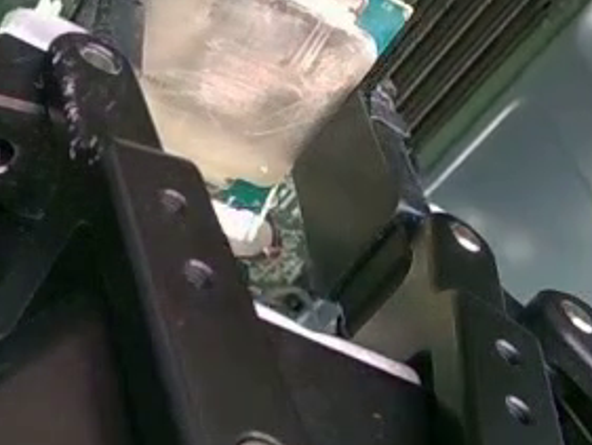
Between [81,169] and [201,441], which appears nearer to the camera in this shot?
[201,441]

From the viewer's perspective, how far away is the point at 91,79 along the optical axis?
10.5cm

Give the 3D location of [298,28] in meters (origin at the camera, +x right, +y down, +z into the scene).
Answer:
(0.000, -0.033, 0.141)

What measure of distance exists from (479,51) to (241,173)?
0.482 feet

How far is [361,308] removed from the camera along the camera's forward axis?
0.125m

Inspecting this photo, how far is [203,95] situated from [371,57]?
30mm

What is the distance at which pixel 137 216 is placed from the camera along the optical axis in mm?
81

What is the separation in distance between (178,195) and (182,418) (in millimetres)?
29

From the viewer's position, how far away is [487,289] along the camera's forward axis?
116 millimetres

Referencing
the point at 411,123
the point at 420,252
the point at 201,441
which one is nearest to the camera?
the point at 201,441

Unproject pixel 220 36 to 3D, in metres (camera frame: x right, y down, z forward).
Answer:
(-0.013, -0.032, 0.140)

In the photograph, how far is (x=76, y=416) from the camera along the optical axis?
2.66 inches

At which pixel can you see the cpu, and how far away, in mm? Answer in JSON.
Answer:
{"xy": [249, 68], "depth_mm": 145}

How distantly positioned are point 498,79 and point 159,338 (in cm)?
24.0

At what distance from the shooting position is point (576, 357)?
112mm

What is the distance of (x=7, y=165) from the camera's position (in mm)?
103

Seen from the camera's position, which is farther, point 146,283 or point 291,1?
point 291,1

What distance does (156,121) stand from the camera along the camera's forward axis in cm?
15.1
